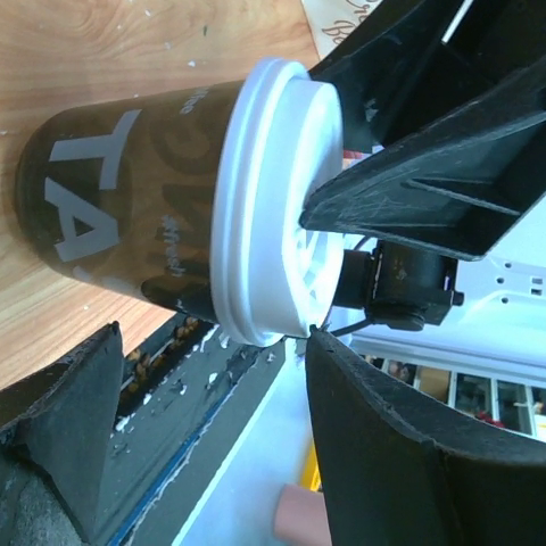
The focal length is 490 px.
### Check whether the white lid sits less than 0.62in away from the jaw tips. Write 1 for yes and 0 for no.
0

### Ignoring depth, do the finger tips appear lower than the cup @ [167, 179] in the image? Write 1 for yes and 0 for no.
1

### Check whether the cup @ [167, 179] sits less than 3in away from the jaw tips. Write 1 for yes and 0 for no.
1

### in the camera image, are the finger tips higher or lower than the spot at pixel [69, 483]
higher

